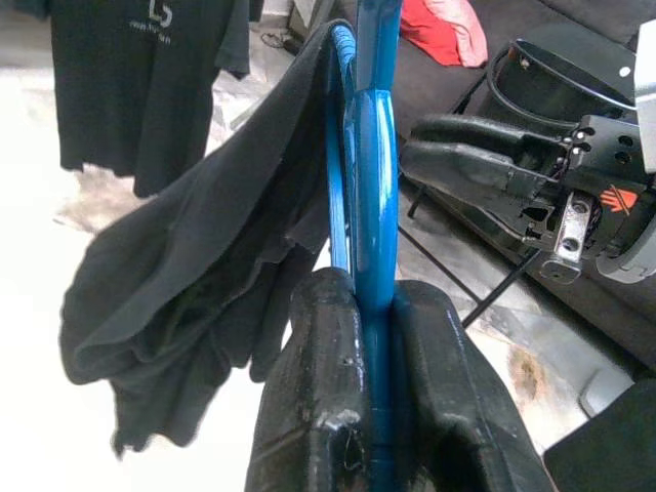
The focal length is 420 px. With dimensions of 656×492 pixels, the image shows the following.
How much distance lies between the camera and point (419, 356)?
0.07 metres

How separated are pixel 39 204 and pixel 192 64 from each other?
0.51 m

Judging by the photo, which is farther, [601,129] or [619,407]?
[619,407]

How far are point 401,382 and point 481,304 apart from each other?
1050 mm

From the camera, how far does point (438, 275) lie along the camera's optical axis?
130.5 cm

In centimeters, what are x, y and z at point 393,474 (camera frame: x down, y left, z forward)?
(3.8, -1.0, 7.0)

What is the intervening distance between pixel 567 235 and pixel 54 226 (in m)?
1.02

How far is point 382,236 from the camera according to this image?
3.09 inches

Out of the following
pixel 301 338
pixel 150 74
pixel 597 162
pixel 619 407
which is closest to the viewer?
pixel 301 338

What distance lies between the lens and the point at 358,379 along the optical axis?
0.06 m

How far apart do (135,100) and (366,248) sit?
0.84 metres

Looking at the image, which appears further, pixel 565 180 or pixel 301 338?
pixel 565 180

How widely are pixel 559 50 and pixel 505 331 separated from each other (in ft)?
2.59

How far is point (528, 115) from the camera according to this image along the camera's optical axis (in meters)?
0.79

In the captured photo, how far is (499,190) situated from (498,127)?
0.115ft

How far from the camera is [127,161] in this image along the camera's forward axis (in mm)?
851

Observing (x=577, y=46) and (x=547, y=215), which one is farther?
(x=577, y=46)

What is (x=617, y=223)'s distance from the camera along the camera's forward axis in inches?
7.04

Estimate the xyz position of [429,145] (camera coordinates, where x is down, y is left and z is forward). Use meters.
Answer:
(-0.050, -0.046, 0.201)

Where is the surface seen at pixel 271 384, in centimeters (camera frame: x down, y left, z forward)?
(2.2, 1.0, 6.7)

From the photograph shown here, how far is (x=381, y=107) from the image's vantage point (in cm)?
8.1

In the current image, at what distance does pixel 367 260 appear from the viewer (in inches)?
3.14

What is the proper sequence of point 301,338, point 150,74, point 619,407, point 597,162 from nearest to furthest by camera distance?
point 301,338 → point 597,162 → point 619,407 → point 150,74
